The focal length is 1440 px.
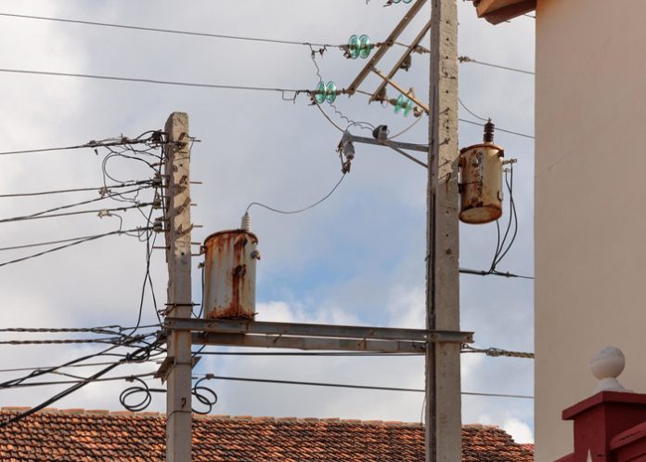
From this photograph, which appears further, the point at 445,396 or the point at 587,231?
the point at 445,396

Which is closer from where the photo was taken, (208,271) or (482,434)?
(208,271)

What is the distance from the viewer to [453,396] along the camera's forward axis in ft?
44.2

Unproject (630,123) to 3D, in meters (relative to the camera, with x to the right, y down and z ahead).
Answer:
(2.32, -0.81, 10.87)

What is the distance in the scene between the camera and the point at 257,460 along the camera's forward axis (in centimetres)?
2041

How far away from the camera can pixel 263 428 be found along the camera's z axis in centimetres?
2183

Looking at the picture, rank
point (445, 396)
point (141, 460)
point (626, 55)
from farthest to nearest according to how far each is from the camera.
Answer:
point (141, 460)
point (445, 396)
point (626, 55)

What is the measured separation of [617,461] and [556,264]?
3.19m

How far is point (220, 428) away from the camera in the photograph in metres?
21.6

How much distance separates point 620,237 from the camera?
35.2 feet

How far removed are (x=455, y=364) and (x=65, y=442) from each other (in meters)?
8.06

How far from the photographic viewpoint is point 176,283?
13734mm

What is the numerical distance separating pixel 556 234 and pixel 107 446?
10.1 m

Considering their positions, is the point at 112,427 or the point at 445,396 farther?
the point at 112,427

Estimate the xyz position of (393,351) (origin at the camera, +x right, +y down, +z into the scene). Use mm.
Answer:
(669, 1152, 13789)

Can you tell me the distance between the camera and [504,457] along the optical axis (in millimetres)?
22297

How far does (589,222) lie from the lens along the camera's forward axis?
11234 millimetres

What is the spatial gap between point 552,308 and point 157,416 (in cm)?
1082

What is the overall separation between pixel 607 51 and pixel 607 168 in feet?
3.27

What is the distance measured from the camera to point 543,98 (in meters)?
12.3

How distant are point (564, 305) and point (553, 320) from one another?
20 centimetres

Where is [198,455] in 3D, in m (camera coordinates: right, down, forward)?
(-1.75, 3.14, 20.28)

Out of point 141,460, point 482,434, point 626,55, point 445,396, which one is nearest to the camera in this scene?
point 626,55
